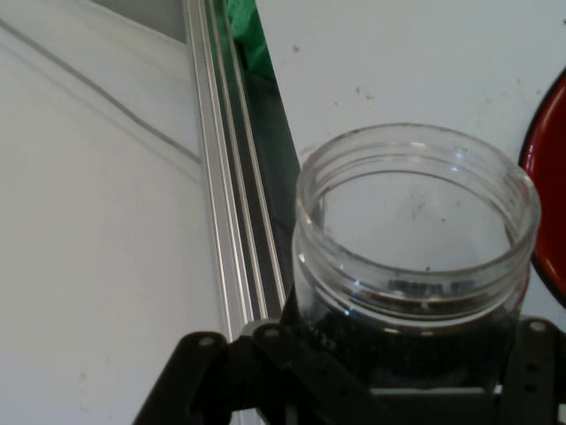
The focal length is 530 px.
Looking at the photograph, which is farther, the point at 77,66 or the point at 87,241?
the point at 77,66

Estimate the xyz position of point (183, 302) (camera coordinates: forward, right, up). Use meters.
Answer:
(0.613, -0.114, -0.102)

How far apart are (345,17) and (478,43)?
175mm

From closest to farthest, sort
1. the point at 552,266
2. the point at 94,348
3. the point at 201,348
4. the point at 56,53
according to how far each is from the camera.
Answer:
the point at 201,348, the point at 552,266, the point at 94,348, the point at 56,53

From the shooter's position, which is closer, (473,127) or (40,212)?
(473,127)

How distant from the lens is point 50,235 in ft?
1.876

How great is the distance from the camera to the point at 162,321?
0.583 metres

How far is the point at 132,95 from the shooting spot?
77.4 centimetres

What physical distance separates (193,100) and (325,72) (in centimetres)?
37.1

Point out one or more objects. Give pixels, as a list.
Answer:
- jar [416,221]

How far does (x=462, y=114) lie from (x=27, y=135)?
0.495m

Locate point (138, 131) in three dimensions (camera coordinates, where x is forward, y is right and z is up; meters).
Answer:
(0.739, -0.199, 0.113)

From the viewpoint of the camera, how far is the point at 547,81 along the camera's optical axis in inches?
12.81

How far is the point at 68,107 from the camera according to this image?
0.691 meters

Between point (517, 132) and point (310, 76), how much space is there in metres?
0.254

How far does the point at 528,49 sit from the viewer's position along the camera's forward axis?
342 millimetres

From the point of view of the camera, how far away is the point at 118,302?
569 millimetres

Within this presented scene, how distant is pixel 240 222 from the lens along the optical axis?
616 millimetres
